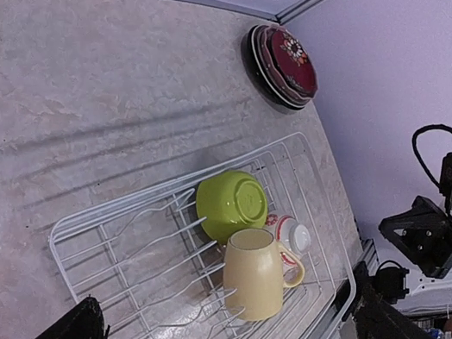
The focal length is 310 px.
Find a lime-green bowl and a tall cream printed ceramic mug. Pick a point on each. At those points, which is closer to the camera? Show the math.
Lime-green bowl: at (230, 197), depth ≈ 38.8 cm
Tall cream printed ceramic mug: at (255, 283), depth ≈ 34.1 cm
Compare the depths: 34.1 < 38.8
Answer: tall cream printed ceramic mug
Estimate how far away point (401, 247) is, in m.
0.319
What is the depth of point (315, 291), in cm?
58.3
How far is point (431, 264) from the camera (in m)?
0.296
